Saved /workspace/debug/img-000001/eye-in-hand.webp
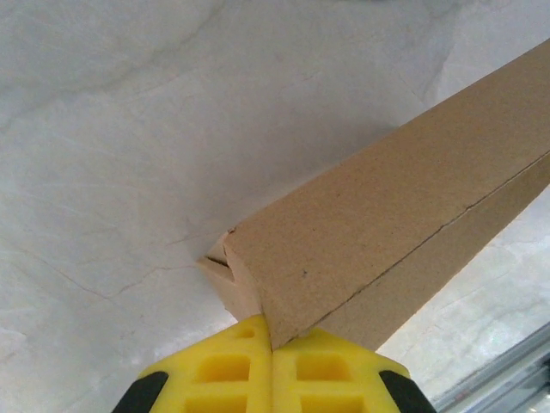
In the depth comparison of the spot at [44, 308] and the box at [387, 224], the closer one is the box at [387, 224].
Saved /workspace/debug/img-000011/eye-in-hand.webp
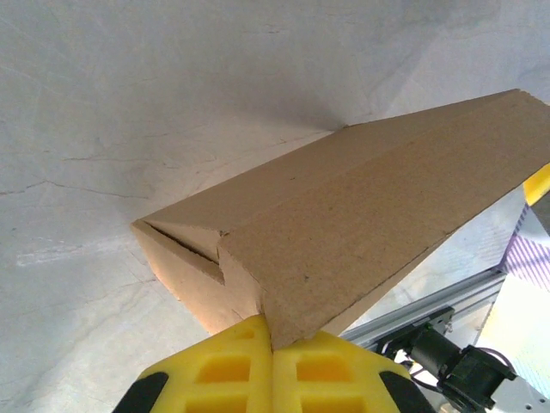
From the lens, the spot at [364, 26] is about 27.1 cm away.
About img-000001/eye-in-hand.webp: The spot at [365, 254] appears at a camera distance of 7.8 cm.
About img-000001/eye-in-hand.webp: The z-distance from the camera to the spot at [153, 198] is 21.8 cm.
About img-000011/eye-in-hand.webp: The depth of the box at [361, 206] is 10.0 cm.
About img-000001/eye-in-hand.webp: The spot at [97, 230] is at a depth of 20.7 cm.
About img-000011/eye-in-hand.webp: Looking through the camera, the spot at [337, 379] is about 7.1 cm away.
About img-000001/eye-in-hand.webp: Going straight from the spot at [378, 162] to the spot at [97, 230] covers 17.7 cm.
